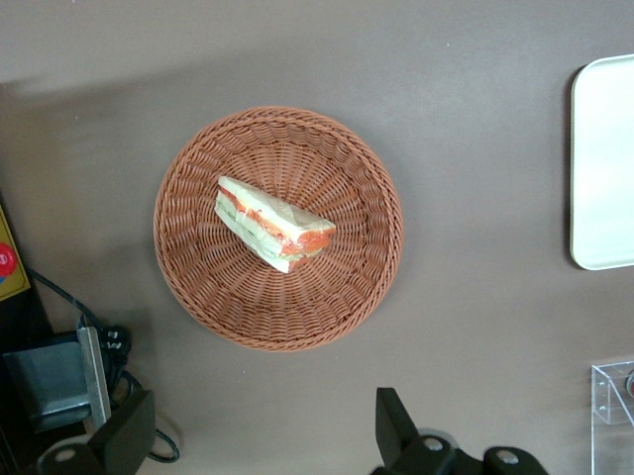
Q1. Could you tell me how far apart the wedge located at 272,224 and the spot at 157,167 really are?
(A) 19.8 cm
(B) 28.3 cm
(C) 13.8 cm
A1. (A)

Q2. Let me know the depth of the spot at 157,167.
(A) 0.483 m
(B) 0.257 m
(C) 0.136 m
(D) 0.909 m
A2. (A)

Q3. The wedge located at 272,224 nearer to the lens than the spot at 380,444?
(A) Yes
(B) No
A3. (B)

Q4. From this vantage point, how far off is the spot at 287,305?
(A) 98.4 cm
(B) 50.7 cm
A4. (B)

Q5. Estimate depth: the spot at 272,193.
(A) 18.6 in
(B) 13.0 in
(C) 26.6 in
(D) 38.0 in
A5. (A)

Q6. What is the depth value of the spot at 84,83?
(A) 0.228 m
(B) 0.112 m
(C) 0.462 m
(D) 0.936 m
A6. (C)

